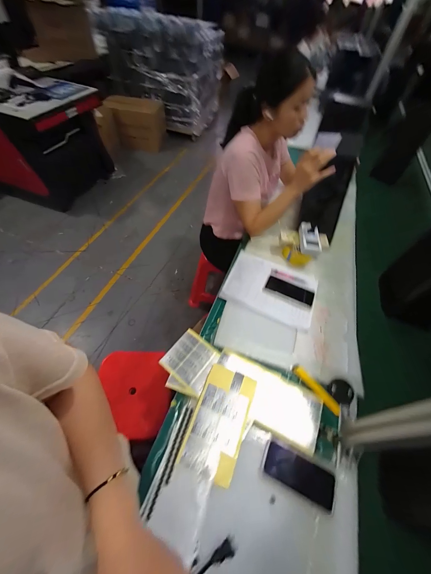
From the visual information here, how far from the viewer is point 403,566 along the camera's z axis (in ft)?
1.825

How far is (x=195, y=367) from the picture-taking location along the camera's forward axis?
68.1 centimetres

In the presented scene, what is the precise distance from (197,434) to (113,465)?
0.915 ft

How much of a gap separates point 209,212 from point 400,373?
3.093ft

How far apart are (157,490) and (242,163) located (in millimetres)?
897

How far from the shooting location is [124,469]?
1.150 feet

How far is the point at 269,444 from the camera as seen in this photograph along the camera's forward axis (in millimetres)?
592

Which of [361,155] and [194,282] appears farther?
[194,282]

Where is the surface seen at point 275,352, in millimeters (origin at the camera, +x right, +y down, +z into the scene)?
(172, 172, 703)

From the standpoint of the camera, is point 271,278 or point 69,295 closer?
point 271,278

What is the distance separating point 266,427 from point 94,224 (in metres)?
1.965

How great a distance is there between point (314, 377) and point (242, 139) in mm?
788

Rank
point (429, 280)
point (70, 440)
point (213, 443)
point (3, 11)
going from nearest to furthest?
point (70, 440) → point (213, 443) → point (429, 280) → point (3, 11)

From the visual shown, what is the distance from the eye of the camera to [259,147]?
2.543 feet

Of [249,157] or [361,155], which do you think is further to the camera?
[361,155]

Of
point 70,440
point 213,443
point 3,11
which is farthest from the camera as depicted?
point 3,11

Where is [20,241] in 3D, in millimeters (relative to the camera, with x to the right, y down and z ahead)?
(-1419, -360, 1773)

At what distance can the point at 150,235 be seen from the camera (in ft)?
6.506

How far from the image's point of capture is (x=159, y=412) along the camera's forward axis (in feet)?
2.865

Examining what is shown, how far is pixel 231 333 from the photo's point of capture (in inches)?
28.80

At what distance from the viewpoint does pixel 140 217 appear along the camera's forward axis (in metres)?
2.343

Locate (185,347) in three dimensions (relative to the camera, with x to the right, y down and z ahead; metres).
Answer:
(-0.080, 0.157, 0.707)

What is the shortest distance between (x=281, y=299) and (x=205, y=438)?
428 millimetres
